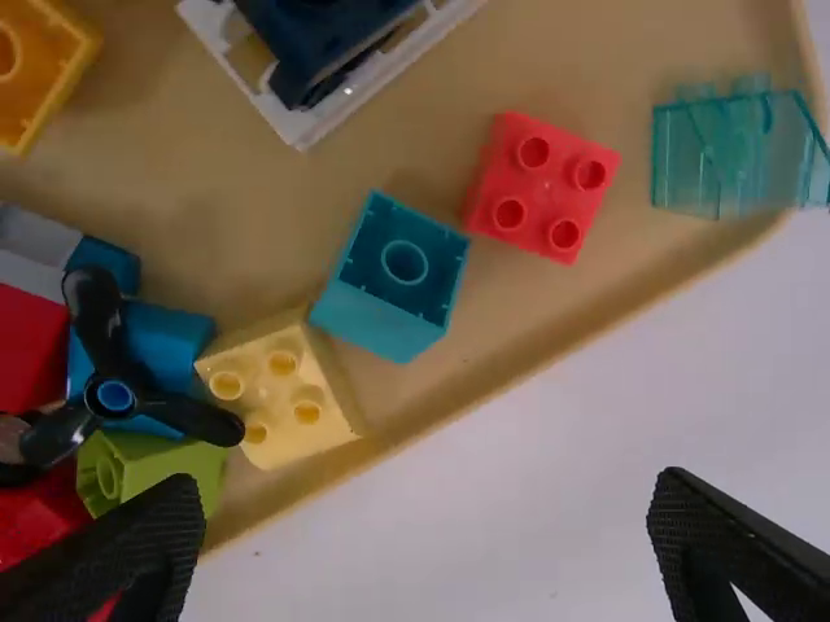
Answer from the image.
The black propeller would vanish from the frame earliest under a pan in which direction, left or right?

Right.

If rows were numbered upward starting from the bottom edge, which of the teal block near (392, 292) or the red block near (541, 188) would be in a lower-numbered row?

The teal block.

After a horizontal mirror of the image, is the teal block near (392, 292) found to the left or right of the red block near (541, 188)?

Right.

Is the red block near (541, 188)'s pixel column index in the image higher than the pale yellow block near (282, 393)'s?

Yes.

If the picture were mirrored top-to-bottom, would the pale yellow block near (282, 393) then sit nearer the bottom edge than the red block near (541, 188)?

No.

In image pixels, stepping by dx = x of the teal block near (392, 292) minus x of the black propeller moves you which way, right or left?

Right.

